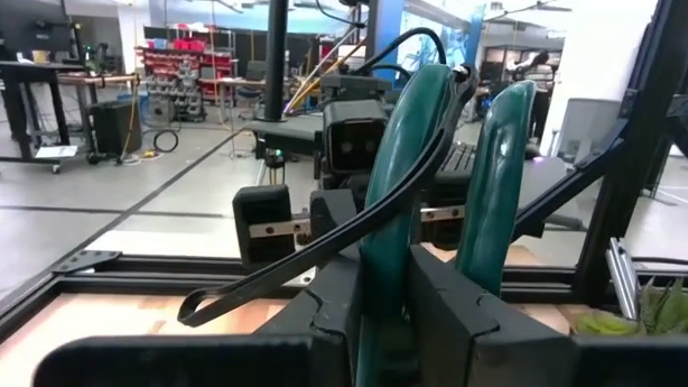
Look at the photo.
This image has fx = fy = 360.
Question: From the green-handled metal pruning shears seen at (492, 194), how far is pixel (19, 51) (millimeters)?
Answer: Straight line: 4111 millimeters.

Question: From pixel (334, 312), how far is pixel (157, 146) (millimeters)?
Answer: Straight line: 4603 millimeters.

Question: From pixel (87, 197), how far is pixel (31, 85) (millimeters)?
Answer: Straight line: 1333 millimeters.

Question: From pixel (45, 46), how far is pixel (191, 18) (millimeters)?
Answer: Straight line: 1860 millimeters.

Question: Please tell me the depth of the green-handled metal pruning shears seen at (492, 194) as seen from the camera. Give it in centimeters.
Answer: 10.4 centimeters from the camera.

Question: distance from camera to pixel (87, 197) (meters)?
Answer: Pixel (87, 197) sits about 2.790 meters away.

